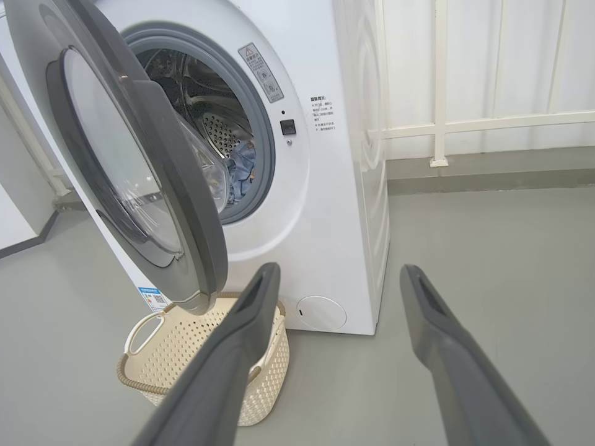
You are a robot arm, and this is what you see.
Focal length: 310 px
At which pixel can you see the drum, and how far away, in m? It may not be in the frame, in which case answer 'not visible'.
(x=207, y=105), 0.821 metres

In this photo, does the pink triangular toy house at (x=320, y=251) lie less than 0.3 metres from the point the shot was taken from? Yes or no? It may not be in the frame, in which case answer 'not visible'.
not visible

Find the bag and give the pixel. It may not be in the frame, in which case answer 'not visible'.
not visible

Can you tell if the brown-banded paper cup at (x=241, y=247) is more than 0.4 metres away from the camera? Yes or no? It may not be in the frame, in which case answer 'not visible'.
not visible

